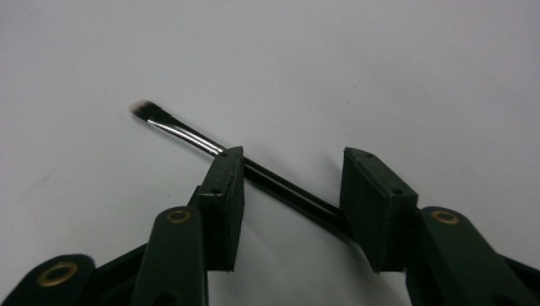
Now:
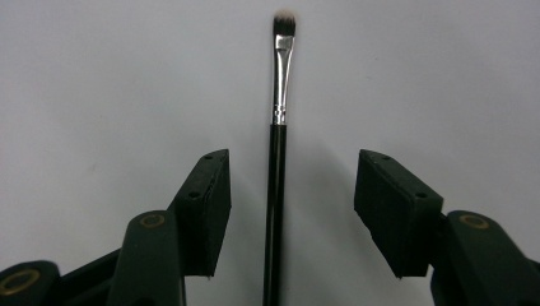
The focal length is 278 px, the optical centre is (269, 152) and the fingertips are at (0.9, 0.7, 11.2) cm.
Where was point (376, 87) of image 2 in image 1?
[354, 110]
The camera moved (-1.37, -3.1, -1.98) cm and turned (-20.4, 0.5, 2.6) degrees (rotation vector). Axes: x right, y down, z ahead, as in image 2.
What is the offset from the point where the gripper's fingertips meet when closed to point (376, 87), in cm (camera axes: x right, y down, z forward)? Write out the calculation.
Match in image 1: (354, 110)
Lens distortion: small
Corrected for the turn = (354, 110) rotated by (20.4, -0.5, -2.6) degrees = (358, -6)
Shift in y = -6 - 87 = -93 px
Pixels from centre = -6 - 152 = -158 px
Depth = (focal length * move down - pixels from centre * move ahead) / shift = (278 * (-3.1) - (-158) * (-1.98)) / (-93) = (-861.8 - 312.84) / (-93) = -1174.64 / (-93) = 12.6 cm
Right of the camera = (x - centre x) * depth / focal length = (376 - 269) * 12.6 / 278 = 4.8 cm
Down from the camera = (y - centre y) * depth / focal length = (87 - 152) * 12.6 / 278 = -2.9 cm
From the fingertips = (right, down, depth) - fingertips = (4.8, -2.9, 12.6) - (0.9, 0.7, 11.2) = (3.9, -3.6, 1.4) cm
If I closed now, would that point be between the fingertips? no
